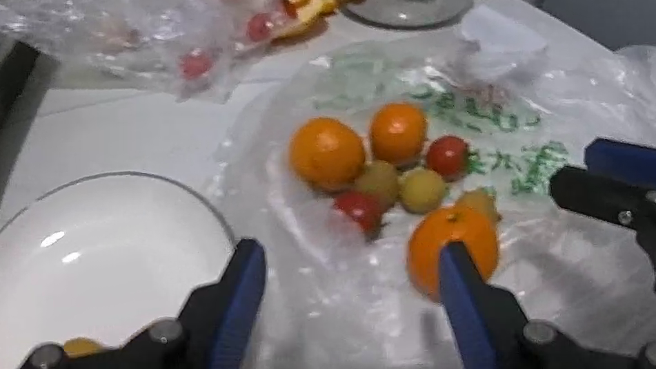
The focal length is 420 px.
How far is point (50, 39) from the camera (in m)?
0.32
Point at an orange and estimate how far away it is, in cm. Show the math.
Location: (325, 149)
Opposite edges: (297, 130), (356, 177)
Size in pixels = sqrt((356 - 297)^2 + (177 - 130)^2) = 75 px
Actual size ≈ 4.2 cm
Depth = focal length * actual size / size in pixels = 420 * 4.2 / 75 = 23.5 cm
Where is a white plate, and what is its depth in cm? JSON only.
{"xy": [111, 252], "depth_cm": 21.1}
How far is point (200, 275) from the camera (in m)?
0.20
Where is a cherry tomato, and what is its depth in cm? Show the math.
Location: (360, 209)
Opposite edges: (343, 192), (380, 224)
Size in pixels = sqrt((380 - 343)^2 + (224 - 192)^2) = 49 px
Actual size ≈ 2.6 cm
Depth = focal length * actual size / size in pixels = 420 * 2.6 / 49 = 22.3 cm
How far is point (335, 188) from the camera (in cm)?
24.1
